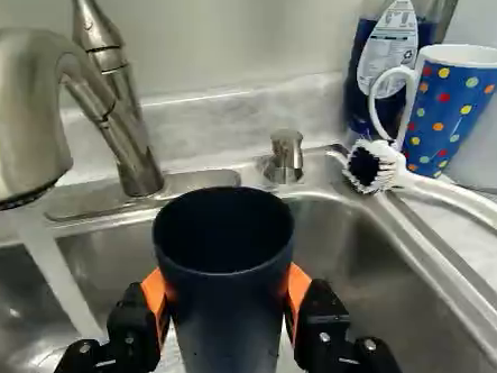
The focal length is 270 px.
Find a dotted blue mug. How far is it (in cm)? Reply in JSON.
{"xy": [454, 79], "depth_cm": 26.5}
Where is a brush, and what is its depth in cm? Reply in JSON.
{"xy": [375, 169], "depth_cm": 31.2}
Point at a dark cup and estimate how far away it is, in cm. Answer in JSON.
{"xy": [222, 238], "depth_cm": 16.0}
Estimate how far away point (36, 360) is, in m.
0.39
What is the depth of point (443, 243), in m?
0.28
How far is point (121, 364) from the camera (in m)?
0.11
